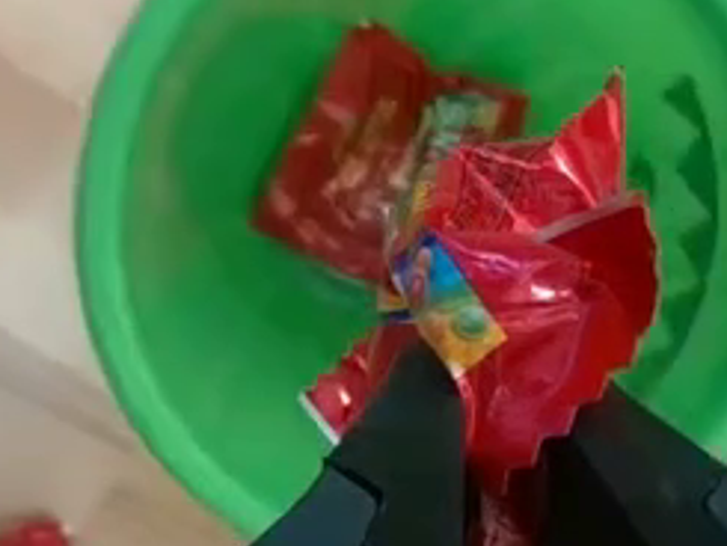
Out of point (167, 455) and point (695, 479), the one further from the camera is point (167, 455).
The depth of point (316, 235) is 0.327 meters.
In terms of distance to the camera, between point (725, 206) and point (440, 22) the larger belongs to point (440, 22).
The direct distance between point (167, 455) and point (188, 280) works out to 0.071 meters.
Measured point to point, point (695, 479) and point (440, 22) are 0.251 meters apart.
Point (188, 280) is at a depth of 0.271 meters.
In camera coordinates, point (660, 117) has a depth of 0.258 meters.
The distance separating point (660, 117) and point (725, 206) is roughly 0.032 meters.
